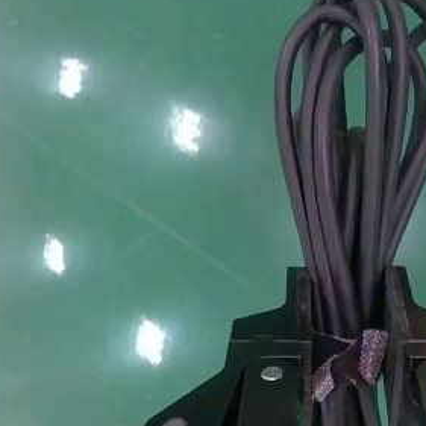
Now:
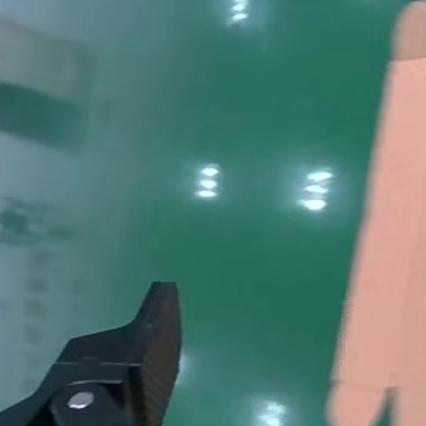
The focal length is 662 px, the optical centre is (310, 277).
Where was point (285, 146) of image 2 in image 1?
out of view
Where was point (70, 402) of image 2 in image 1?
on the gripper
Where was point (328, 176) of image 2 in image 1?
out of view
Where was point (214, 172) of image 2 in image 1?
out of view
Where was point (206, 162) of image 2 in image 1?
out of view
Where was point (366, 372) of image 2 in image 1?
out of view
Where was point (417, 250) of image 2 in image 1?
out of view
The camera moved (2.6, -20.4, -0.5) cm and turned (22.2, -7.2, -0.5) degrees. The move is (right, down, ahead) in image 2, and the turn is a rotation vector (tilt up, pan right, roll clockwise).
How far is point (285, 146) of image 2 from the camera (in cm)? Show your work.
Same point in image 1: out of view, so can't triangulate
Depth by eye ≈ 66.0 cm
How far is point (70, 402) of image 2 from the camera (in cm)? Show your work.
Same point in image 1: it moves with the camera, so can't triangulate
Depth by eye ≈ 11.1 cm
